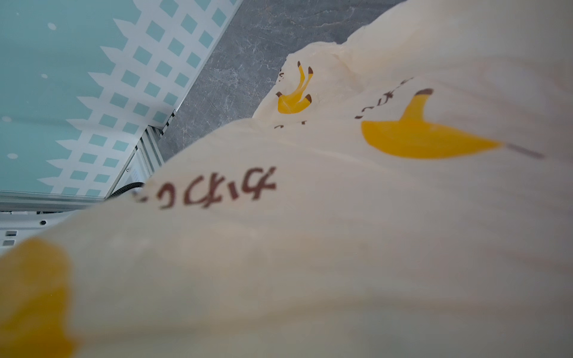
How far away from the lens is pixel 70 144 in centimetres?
49.1

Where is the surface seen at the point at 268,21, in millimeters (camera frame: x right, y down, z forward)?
(-26, -276, 393)

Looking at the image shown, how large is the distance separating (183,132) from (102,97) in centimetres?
20.1

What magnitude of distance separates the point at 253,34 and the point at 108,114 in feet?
1.33

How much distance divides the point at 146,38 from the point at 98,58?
4.11 inches

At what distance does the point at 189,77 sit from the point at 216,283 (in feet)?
2.01

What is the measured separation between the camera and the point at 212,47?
505 mm

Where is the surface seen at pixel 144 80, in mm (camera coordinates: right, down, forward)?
(-343, -211, 502)

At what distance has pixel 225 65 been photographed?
0.44 meters

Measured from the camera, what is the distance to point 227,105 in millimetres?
415

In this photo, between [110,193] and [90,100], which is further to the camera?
[110,193]

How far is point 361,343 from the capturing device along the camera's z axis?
68mm

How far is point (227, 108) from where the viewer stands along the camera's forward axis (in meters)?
0.41

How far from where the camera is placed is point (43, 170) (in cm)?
49.4

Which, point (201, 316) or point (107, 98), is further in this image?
point (107, 98)

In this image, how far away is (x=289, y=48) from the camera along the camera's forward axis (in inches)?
13.89

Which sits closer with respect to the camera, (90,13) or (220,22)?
(90,13)
